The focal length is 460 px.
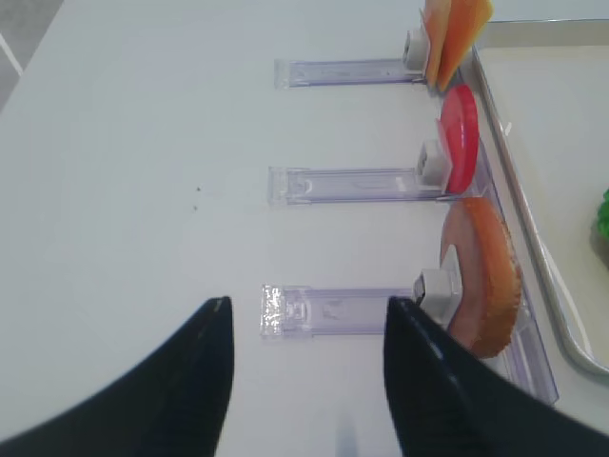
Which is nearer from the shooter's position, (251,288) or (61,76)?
(251,288)

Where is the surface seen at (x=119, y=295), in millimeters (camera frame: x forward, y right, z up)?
(343, -136, -65)

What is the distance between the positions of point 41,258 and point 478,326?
31.9 cm

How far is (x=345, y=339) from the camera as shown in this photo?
31.9 centimetres

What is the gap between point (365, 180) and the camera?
1.314 ft

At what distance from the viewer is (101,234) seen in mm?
376

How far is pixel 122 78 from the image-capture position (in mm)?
494

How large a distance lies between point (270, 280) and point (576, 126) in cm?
30.9

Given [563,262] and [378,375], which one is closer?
[378,375]

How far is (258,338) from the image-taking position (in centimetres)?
32.1

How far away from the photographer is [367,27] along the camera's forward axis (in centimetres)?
52.9

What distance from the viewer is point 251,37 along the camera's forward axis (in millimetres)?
531

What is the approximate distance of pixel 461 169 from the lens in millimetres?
345

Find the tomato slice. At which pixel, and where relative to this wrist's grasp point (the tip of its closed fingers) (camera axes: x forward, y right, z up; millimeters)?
[461,137], offset (216, 111, 78)

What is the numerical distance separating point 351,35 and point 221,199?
0.841ft

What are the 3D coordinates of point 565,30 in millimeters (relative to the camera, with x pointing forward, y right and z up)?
(494, 273, 185)

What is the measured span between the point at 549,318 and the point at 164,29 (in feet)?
1.611
